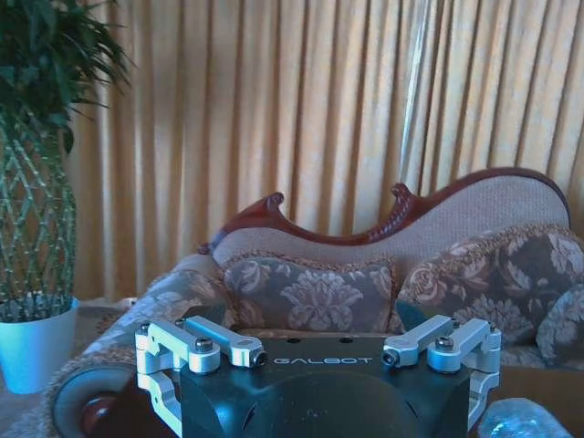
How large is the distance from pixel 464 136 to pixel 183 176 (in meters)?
1.709

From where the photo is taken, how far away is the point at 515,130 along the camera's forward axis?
83.78 inches

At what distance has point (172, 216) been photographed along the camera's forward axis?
7.302ft

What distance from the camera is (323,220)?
219.9 cm

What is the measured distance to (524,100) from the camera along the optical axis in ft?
6.876

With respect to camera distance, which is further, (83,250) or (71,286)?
(83,250)

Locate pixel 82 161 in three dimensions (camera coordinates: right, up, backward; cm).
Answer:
(-125.4, 36.7, -212.0)

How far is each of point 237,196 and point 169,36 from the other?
0.978 m

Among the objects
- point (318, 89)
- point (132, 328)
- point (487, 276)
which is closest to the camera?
point (132, 328)

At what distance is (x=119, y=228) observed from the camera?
2186 millimetres

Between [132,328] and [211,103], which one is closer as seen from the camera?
[132,328]

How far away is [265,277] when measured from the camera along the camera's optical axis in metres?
1.384

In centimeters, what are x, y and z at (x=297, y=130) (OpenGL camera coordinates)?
(2.0, 54.2, -210.2)

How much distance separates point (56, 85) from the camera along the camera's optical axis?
1396mm

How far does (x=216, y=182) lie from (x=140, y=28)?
94.4 cm

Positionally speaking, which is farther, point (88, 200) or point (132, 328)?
point (88, 200)

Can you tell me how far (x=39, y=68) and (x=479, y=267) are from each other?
72.30 inches

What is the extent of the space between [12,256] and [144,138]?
938mm

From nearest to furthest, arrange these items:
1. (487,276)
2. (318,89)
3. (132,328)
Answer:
(132,328) → (487,276) → (318,89)

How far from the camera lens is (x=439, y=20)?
1999 millimetres

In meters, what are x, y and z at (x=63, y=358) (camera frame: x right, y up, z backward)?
(-1.034, -0.604, -1.599)

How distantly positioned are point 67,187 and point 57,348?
0.712 metres

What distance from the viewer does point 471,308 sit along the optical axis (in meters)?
1.354
